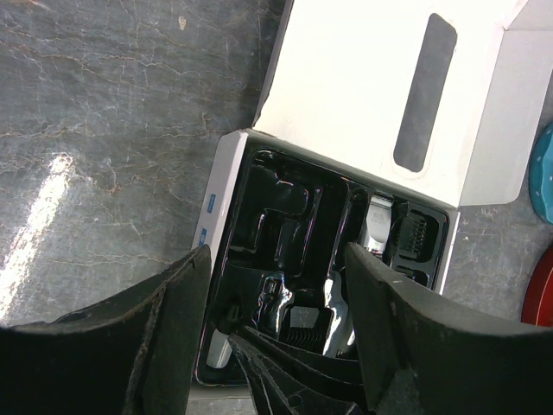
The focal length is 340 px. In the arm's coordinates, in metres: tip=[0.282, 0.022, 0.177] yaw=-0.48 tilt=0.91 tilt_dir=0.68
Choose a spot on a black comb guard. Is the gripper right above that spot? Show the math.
Black comb guard: pixel (416, 232)
Where the gripper would land: (205, 224)
Error right in the picture ≈ 0.230 m
Error up in the picture ≈ -0.022 m
Picture right, in the arm's axes = (cos(yaw), sin(yaw)) = (cos(-0.48), sin(-0.48)) = (0.887, -0.462)
Picture up, in the arm's axes = (-sin(yaw), cos(yaw)) = (0.462, 0.887)
Move = error right · picture right + error up · picture up = 0.230 · (0.887, -0.462) + (-0.022) · (0.462, 0.887) = (0.194, -0.126) m
Goal = tip + move = (0.282, 0.022) + (0.194, -0.126) = (0.476, -0.104) m
Distance to move = √(0.194² + (-0.126)²) = 0.231 m
Lined up (within 0.02 m)? 0.231 ≥ 0.02, so no
